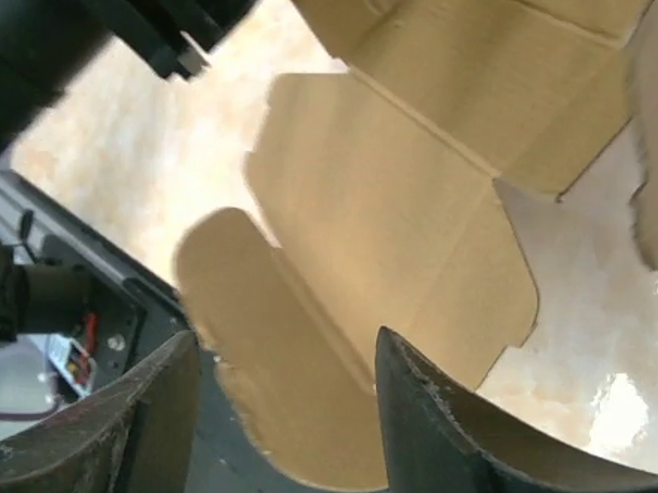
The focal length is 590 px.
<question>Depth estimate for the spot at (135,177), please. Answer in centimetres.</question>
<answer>51.1</answer>
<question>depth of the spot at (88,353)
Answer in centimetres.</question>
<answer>52.0</answer>
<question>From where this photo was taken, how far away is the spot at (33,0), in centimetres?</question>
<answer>17.8</answer>
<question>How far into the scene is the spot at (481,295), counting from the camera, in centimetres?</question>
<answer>20.8</answer>
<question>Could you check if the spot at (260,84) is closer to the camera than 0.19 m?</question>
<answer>no</answer>
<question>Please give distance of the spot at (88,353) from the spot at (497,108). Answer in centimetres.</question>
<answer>44.1</answer>
